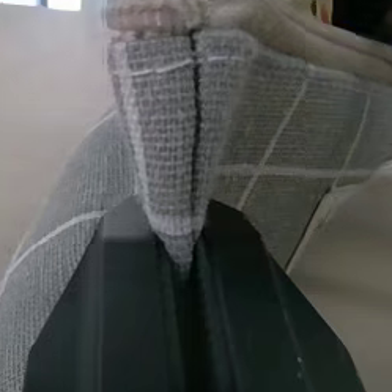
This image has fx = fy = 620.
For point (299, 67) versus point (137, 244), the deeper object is point (299, 67).
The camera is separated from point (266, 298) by 6.9 centimeters.
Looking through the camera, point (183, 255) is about 7.5 centimeters away.
